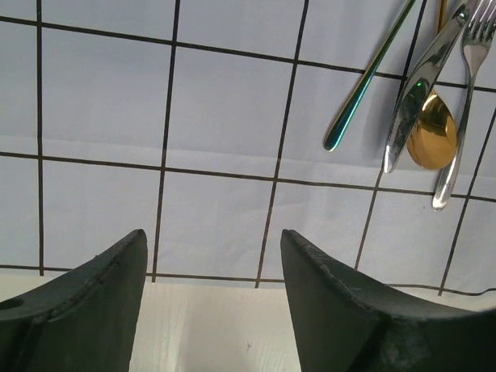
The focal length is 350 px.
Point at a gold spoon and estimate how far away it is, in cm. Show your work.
Position in the image: (430, 145)
Edge pixels: (422, 167), (448, 109)
Apparent size = √((448 - 422)² + (167 - 109)²) = 64 px
Physical size ≈ 4.5 cm
Depth = focal length × physical size / apparent size = 350 × 4.5 / 64 = 24.6 cm
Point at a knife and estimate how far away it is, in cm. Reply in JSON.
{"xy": [428, 68], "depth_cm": 24.0}
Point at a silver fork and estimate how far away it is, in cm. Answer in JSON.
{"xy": [481, 28], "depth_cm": 24.2}
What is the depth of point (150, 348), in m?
0.288
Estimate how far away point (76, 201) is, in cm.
24.5
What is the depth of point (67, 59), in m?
0.218
